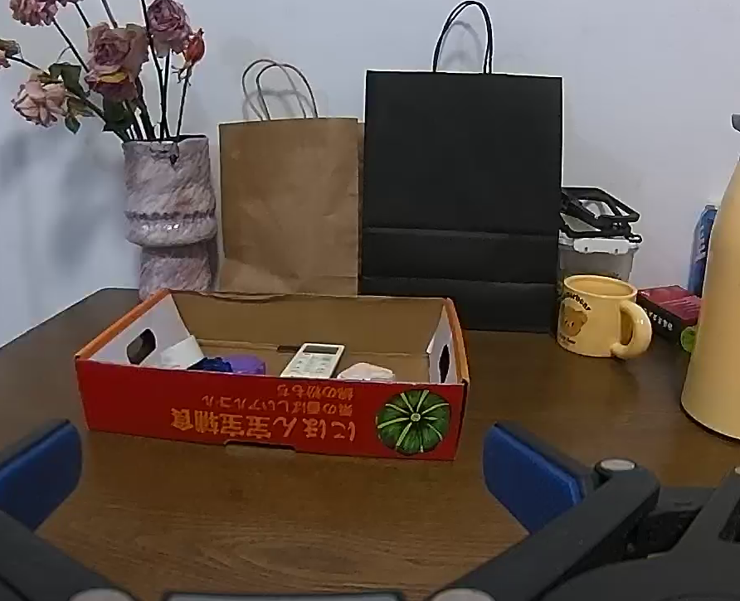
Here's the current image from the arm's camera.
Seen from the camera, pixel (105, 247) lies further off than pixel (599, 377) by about 30.4 cm.
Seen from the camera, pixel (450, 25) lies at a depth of 79.5 cm.
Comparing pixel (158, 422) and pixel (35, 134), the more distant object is pixel (35, 134).
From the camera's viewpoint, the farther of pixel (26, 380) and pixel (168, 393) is pixel (26, 380).
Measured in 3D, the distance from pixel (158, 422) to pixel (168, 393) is 3.2 cm.
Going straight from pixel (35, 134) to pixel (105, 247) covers 23.7 cm.
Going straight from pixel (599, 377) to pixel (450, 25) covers 50.6 cm.
